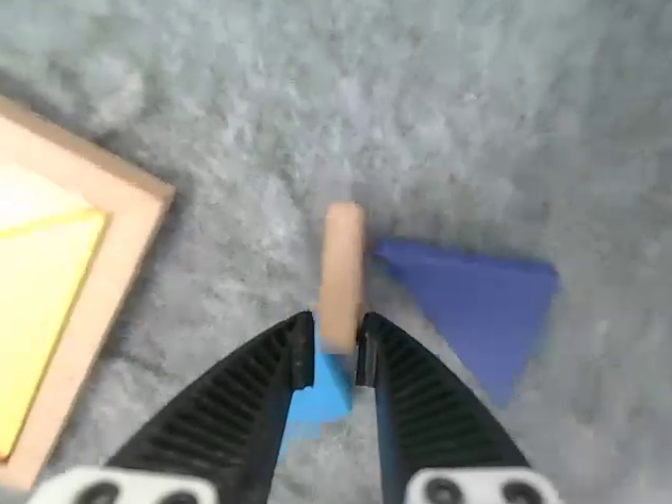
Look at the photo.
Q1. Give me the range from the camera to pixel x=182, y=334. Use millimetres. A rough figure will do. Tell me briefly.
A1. Roughly 143 millimetres from the viewpoint.

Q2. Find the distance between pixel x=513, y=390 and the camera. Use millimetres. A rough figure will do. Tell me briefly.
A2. I'd estimate 146 millimetres.

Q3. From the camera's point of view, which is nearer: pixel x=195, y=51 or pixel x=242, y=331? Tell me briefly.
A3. It looks like pixel x=195, y=51 is nearer.

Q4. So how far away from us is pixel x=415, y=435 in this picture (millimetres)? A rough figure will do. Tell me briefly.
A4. About 87 millimetres.

